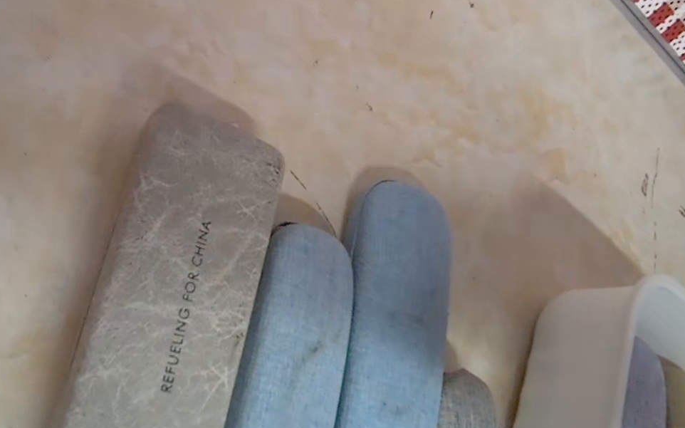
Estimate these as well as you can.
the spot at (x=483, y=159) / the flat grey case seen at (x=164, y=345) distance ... 0.272 meters.
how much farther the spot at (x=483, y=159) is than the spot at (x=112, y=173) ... 0.175 meters.
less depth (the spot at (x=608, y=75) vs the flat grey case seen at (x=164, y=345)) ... The flat grey case seen at (x=164, y=345).
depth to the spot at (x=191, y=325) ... 0.188 meters.
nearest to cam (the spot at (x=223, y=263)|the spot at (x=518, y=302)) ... The spot at (x=223, y=263).
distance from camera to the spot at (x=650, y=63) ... 0.569 meters.
